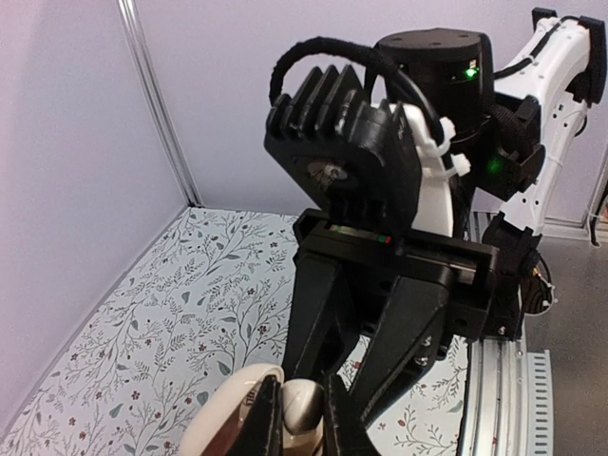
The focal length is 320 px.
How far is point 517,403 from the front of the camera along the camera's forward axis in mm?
320

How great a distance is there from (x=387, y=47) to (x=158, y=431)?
0.523 m

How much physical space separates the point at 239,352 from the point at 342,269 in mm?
402

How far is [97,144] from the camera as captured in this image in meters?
0.604

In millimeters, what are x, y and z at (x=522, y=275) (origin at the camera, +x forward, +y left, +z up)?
(374, -307, -72)

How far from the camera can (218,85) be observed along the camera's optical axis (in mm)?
665

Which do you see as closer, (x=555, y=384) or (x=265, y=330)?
(x=555, y=384)

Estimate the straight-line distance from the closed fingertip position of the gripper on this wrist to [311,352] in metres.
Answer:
0.030

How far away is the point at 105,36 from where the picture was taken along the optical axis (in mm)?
565

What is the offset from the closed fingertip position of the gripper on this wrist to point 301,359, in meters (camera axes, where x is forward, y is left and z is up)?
(0.026, 0.000, -0.002)

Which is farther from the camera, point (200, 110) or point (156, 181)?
point (156, 181)

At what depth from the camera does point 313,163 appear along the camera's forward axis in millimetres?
85

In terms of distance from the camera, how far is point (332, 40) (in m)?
0.106

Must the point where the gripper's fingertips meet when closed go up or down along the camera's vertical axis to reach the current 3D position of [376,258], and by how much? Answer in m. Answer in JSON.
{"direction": "up", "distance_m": 0.037}

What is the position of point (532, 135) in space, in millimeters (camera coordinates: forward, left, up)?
(191, -170, 65)

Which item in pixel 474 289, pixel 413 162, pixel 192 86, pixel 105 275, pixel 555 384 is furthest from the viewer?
pixel 192 86

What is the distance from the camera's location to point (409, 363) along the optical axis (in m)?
0.134

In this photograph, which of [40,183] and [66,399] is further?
[40,183]

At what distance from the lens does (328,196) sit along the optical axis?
0.331 ft

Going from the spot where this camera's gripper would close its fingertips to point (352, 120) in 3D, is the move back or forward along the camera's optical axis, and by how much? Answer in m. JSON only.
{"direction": "back", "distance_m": 0.024}

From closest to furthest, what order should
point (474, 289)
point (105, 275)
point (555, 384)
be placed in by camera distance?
point (474, 289) < point (555, 384) < point (105, 275)

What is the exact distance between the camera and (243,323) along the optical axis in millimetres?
523

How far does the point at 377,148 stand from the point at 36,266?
68.3 cm

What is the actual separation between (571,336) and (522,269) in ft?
0.542

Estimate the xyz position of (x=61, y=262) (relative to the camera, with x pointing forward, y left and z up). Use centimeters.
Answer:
(53.7, 49.2, -8.0)

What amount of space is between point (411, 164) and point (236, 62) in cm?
64.1

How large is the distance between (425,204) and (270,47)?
0.574 metres
